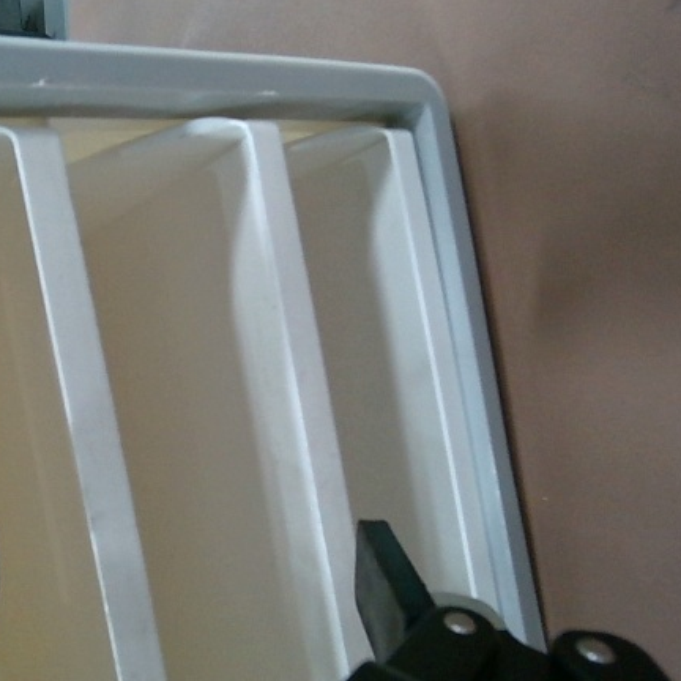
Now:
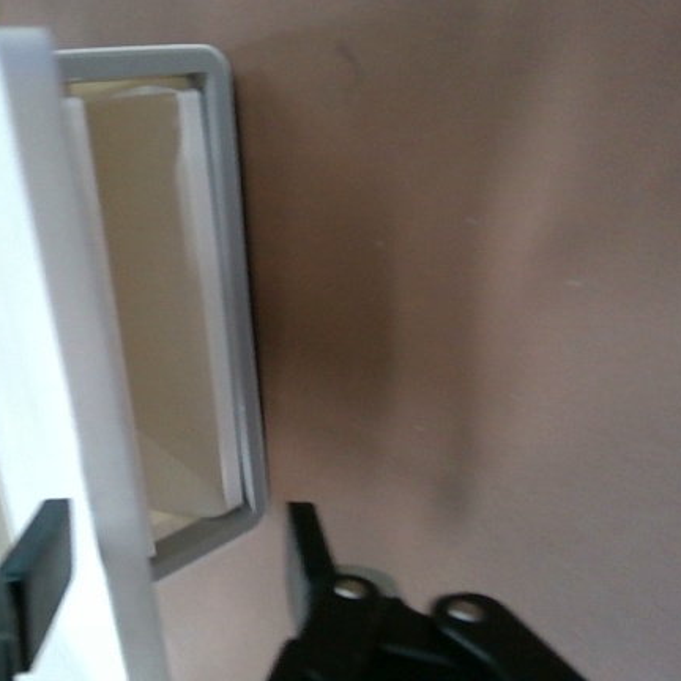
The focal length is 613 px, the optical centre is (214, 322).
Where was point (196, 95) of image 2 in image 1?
[408, 137]
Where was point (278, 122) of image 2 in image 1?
[545, 147]
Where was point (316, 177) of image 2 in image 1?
[643, 204]
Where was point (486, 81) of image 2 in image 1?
out of view
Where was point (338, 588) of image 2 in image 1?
on the gripper
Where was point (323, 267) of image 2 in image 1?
[679, 344]
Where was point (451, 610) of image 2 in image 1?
on the gripper
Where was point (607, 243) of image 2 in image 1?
out of view
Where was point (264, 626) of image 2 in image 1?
out of view
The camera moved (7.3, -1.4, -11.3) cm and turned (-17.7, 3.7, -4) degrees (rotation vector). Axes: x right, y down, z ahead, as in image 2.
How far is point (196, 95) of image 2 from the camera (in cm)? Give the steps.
In image 1: (408, 137)
Lens distortion: small
Corrected for the turn = (408, 137) rotated by (17.7, -3.7, 4) degrees = (412, -76)
Shift in x = 412 − 196 = 216 px
Pixels from centre = 412 − 214 = 198 px
Depth = (focal length × move right − pixels from centre × move ahead) ÷ shift = (613 × 7.3 − 198 × (-11.3)) ÷ 216 = (4474.9 − (-2237.4)) ÷ 216 = 6712.3 ÷ 216 = 31.1 cm
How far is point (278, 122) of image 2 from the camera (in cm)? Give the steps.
In image 1: (545, 147)
Lens distortion: small
Corrected for the turn = (545, 147) rotated by (17.7, -3.7, 4) degrees = (558, -48)
Shift in x = 558 − 278 = 280 px
Pixels from centre = 558 − 214 = 344 px
Depth = (focal length × move right − pixels from centre × move ahead) ÷ shift = (613 × 7.3 − 344 × (-11.3)) ÷ 280 = (4474.9 − (-3887.2)) ÷ 280 = 8362.1 ÷ 280 = 29.9 cm
